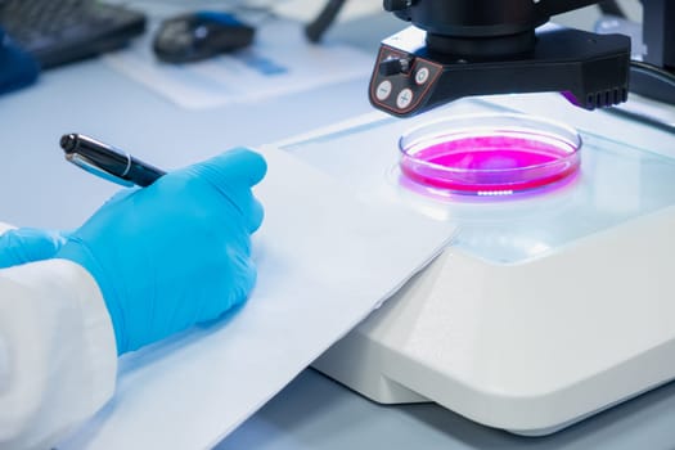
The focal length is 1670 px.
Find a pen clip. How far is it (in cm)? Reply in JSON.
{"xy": [95, 169], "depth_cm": 91.1}
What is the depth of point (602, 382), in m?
0.866
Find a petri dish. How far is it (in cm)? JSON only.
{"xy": [490, 153], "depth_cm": 103.2}
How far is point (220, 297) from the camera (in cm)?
91.0
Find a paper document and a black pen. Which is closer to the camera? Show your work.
Paper document: at (246, 68), depth ~ 150.9 cm
Black pen: at (108, 161), depth ~ 91.0 cm
Depths: 91.0 < 150.9
Closer to the camera: black pen
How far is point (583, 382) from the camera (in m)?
0.858
